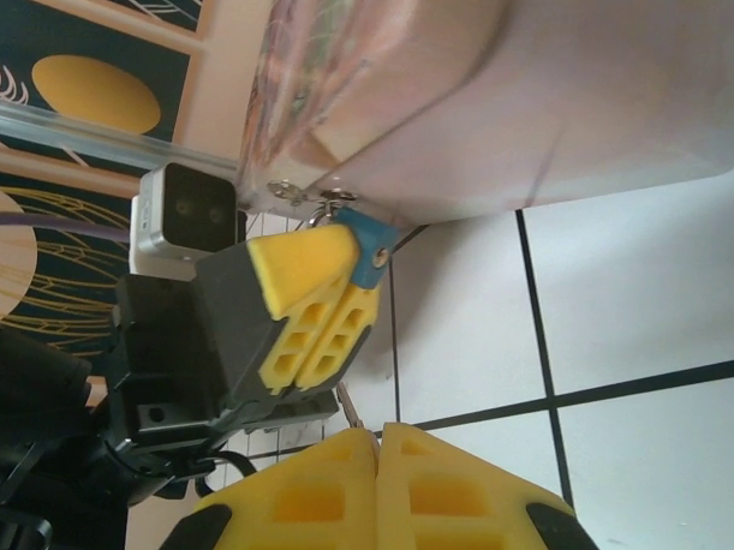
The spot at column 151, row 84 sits 718 mm from the camera.
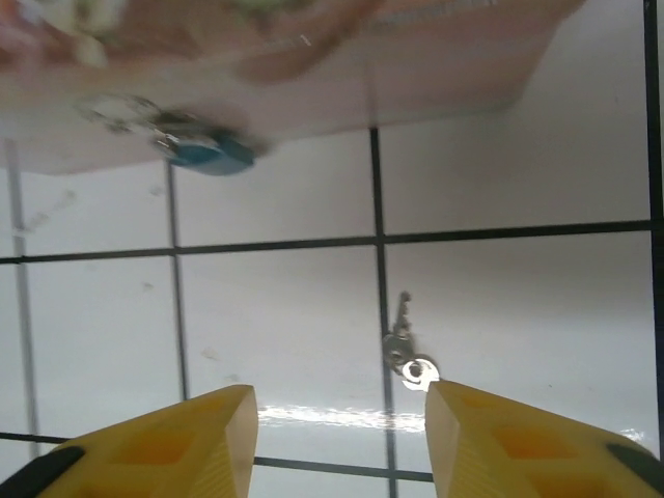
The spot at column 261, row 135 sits 159 mm from the camera.
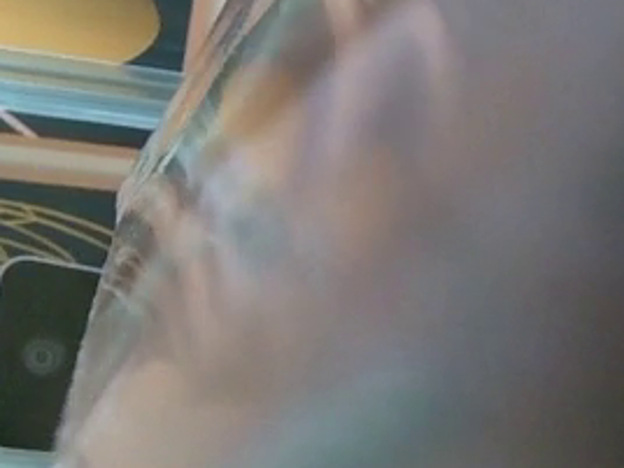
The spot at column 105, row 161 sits 847 mm from the camera.
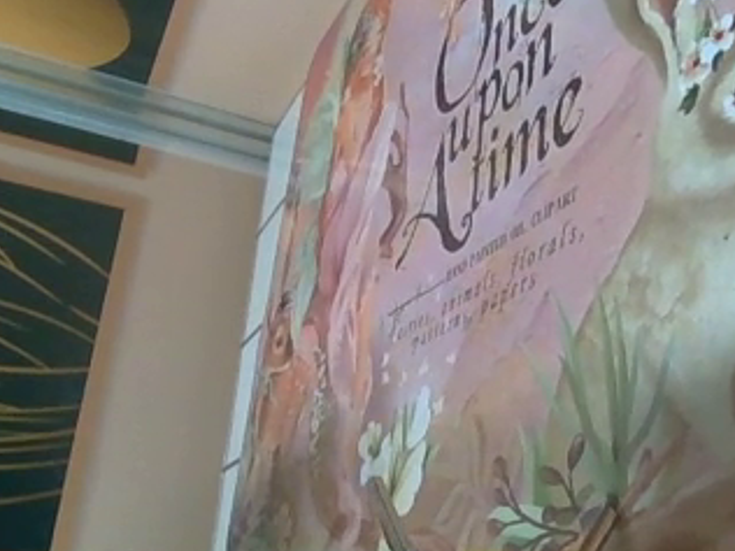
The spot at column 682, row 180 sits 111 mm from the camera.
